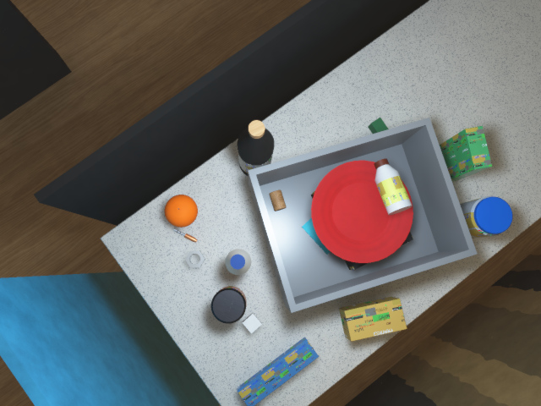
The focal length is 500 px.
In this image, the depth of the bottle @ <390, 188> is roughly 103.4 cm.
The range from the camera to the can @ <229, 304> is 104.4 cm.
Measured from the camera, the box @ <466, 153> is 105.8 cm away.
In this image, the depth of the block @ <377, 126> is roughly 118.5 cm.
